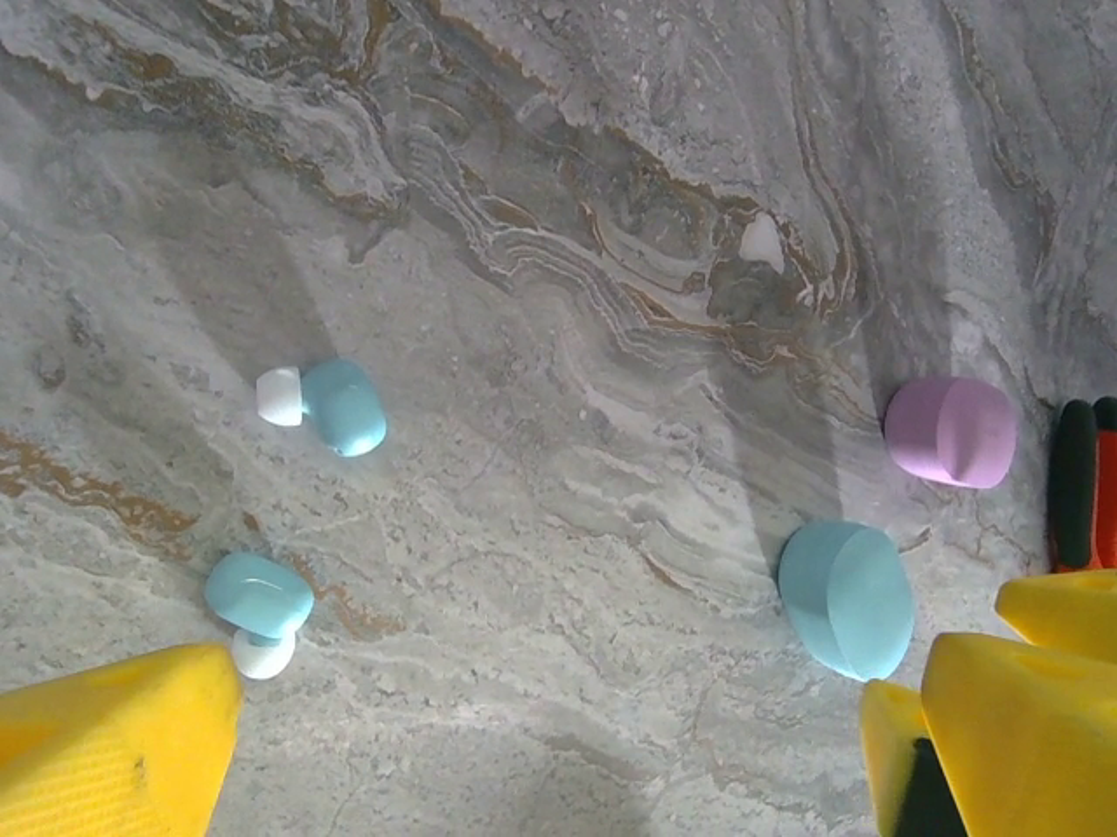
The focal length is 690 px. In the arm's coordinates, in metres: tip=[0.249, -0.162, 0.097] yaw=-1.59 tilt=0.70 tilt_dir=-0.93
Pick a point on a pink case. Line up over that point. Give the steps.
Pink case: pixel (952, 431)
Spot straight below the gripper: (381, 554)
Gap right in the picture ~ 0.204 m
Gap up in the picture ~ 0.024 m
Picture right, in the arm's axes = (cos(yaw), sin(yaw)) = (cos(-1.59), sin(-1.59)) = (-0.019, -1.000)
Picture up, in the arm's axes = (-sin(yaw), cos(yaw)) = (1.000, -0.019)
Move = gap right * picture right + gap up * picture up = 0.204 * (-0.019, -1.000) + 0.024 * (1.000, -0.019) = (0.020, -0.204) m
New position = tip + move = (0.249, -0.162) + (0.020, -0.204) = (0.269, -0.366) m
Distance to move = sqrt(0.020**2 + (-0.204)**2) = 0.205 m
Already lined up (within 0.02 m)? 0.205 >= 0.02, so no
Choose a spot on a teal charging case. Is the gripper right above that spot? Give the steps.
Teal charging case: pixel (845, 597)
Spot straight below the gripper: (381, 554)
Gap right in the picture ~ 0.145 m
Gap up in the picture ~ -0.028 m
Picture right, in the arm's axes = (cos(yaw), sin(yaw)) = (cos(-1.59), sin(-1.59)) = (-0.019, -1.000)
Picture up, in the arm's axes = (-sin(yaw), cos(yaw)) = (1.000, -0.019)
Move = gap right * picture right + gap up * picture up = 0.145 * (-0.019, -1.000) + (-0.028) * (1.000, -0.019) = (-0.031, -0.144) m
New position = tip + move = (0.249, -0.162) + (-0.031, -0.144) = (0.218, -0.306) m
Distance to move = sqrt((-0.031)**2 + (-0.144)**2) = 0.147 m
Lined up (within 0.02 m)? 0.147 >= 0.02, so no
